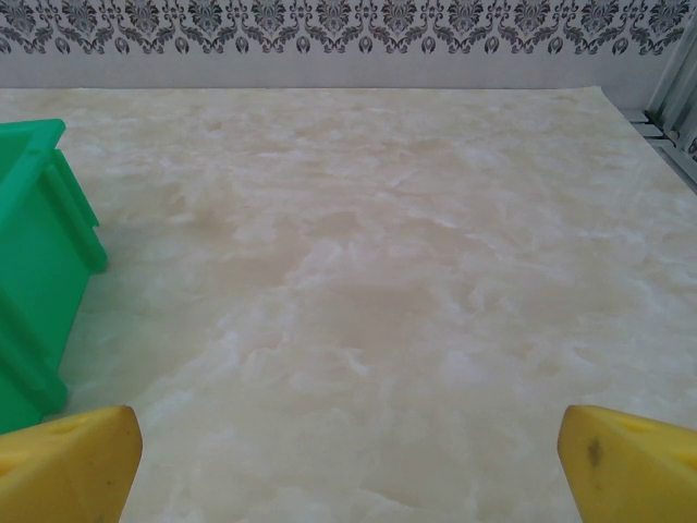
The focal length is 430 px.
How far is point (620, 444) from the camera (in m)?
0.074
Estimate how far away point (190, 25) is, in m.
0.402
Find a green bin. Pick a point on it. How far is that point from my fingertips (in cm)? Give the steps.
Where the fingertips would meet: pixel (351, 428), depth ≈ 9.3 cm
Green bin: pixel (51, 251), depth ≈ 20.7 cm
Ahead = object depth - fingertip depth = 20.7 - 9.3 = 11.4 cm
Right of the fingertips ≈ -14.5 cm
Down from the fingertips ≈ -4.3 cm
Total distance = sqrt(ahead^2 + right^2 + down^2) = sqrt(11.4^2 + (-14.5)^2 + (-4.3)^2) = 18.9 cm
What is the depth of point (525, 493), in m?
0.164
